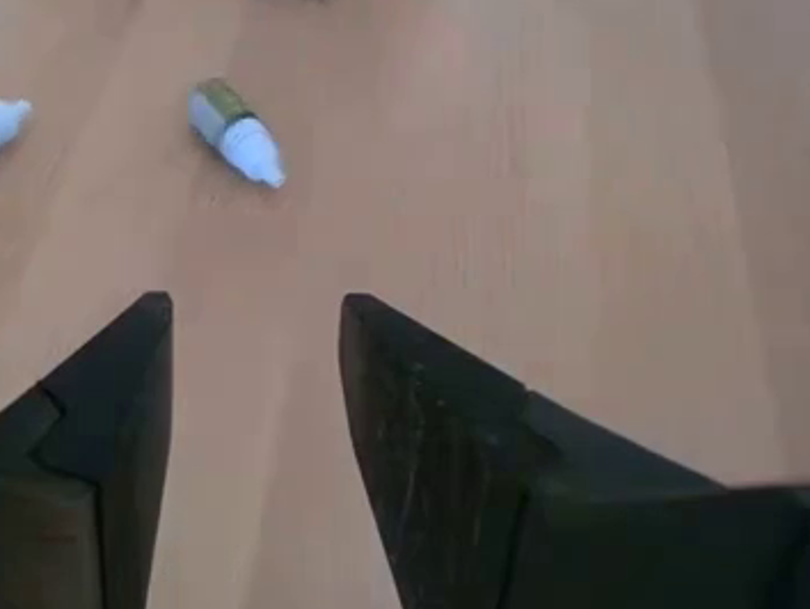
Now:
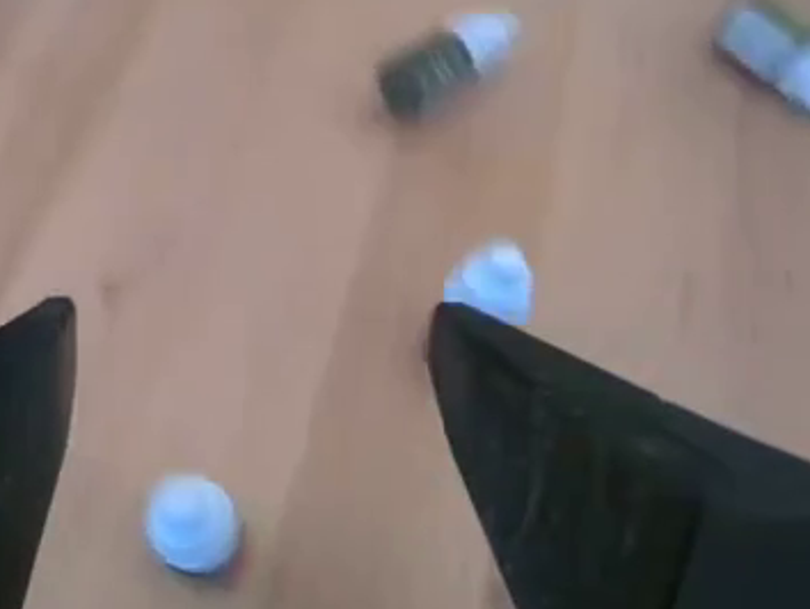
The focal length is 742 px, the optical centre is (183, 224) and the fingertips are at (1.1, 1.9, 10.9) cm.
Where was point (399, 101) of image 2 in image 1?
out of view
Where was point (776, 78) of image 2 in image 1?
[219, 148]
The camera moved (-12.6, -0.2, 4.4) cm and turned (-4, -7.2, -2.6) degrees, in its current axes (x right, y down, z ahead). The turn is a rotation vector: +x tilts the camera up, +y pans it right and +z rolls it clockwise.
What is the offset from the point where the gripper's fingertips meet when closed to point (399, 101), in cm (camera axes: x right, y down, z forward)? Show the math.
In image 1: out of view, so can't triangulate
Depth by eye ≈ 22.6 cm
Right of the camera = (x - centre x) · depth / focal length = (399 - 183) · 22.6 / 742 = 6.6 cm
Down from the camera = (y - centre y) · depth / focal length = (101 - 224) · 22.6 / 742 = -3.7 cm
Offset = (right, down, depth) - fingertips = (6.6, -3.7, 22.6) - (1.1, 1.9, 10.9) = (5.5, -5.6, 11.7) cm
Between the fingers? no
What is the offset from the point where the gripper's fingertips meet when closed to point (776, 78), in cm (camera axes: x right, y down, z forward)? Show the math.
In image 1: (219, 148)
Lens distortion: small
With the camera's turn undone = (219, 148) rotated by (4, 7.2, 2.6) degrees = (319, 98)
Disparity in x = 319 - 776 = -457 px
Pixels from centre = 319 - 183 = 136 px
Depth = (focal length · move right - pixels from centre · move ahead) / disparity = (742 · (-12.6) - 136 · 4.4) / (-457) = (-9349.2 - 598.4) / (-457) = -9947.6 / (-457) = 21.8 cm
Right of the camera ≈ 17.7 cm
Down from the camera ≈ -4.3 cm
Offset = (right, down, depth) - fingertips = (17.7, -4.3, 21.8) - (1.1, 1.9, 10.9) = (16.6, -6.2, 10.9) cm
Between the fingers? no
